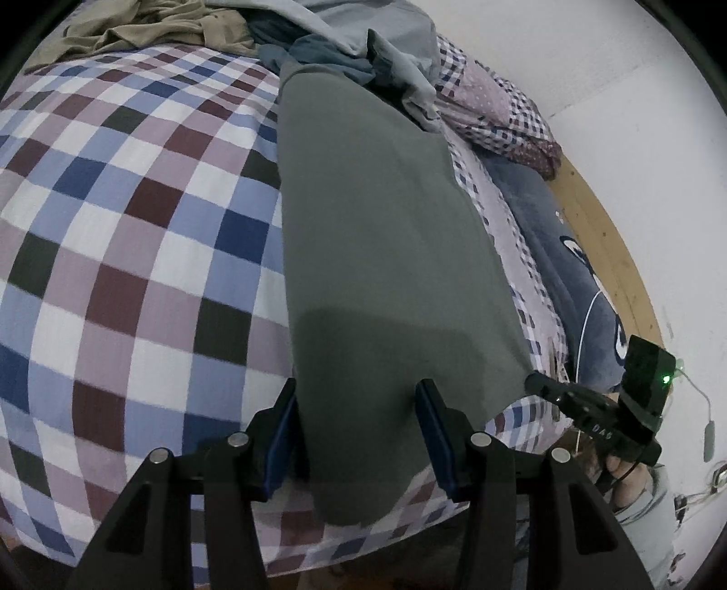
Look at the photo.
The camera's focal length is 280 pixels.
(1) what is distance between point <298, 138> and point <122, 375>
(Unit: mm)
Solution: Roughly 164 mm in a straight line.
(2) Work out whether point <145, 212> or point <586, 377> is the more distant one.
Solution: Farther: point <586, 377>
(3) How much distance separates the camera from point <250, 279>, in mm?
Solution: Its depth is about 125 mm.
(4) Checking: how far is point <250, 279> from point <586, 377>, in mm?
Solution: Close to 779 mm.
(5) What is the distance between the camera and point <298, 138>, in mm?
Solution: I'd estimate 151 mm.
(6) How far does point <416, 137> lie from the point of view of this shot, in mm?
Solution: Close to 238 mm.
